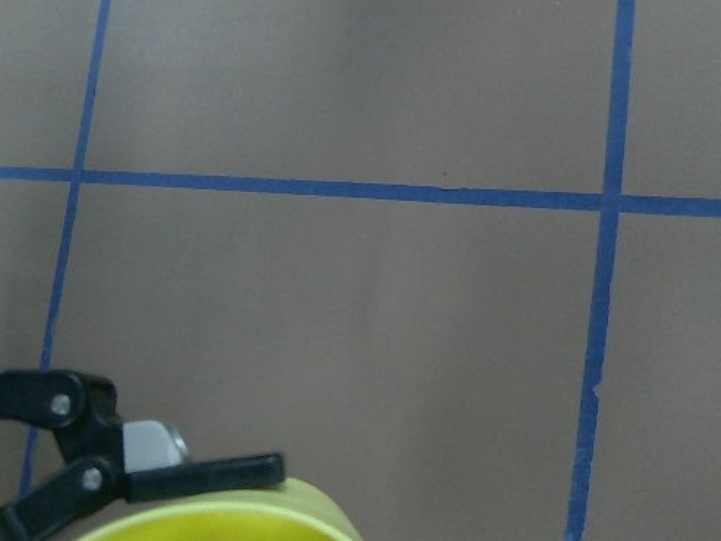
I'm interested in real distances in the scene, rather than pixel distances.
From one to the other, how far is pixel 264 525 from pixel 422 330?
9.21 inches

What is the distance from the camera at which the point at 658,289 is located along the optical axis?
1.186 feet

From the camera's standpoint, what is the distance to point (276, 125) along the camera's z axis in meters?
0.473

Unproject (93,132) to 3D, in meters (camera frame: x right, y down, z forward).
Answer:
(-0.212, -0.109, 0.542)

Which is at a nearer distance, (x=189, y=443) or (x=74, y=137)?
(x=189, y=443)

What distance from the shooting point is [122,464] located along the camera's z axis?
179 millimetres

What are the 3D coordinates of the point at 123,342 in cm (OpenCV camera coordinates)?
(-17.5, 5.3, 50.5)

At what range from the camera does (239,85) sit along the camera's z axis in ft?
1.608

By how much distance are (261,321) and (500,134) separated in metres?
0.199

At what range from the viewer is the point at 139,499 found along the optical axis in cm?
17.8

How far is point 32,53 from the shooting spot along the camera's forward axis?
1.905ft

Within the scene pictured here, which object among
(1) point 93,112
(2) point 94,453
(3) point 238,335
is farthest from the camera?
(1) point 93,112

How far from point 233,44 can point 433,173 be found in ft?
0.617

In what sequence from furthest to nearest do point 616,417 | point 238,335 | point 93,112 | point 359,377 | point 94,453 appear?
point 93,112
point 238,335
point 359,377
point 616,417
point 94,453

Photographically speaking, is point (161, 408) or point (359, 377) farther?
point (161, 408)

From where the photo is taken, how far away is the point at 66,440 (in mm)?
180

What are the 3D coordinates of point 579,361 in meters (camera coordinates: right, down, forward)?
(0.122, 0.051, 0.373)

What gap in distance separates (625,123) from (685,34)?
58 millimetres

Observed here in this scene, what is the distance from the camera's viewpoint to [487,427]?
39.0cm

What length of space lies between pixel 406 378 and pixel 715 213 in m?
0.197

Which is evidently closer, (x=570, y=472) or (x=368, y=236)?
(x=570, y=472)

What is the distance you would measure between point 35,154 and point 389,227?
0.323 meters

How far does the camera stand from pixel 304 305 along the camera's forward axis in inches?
17.63
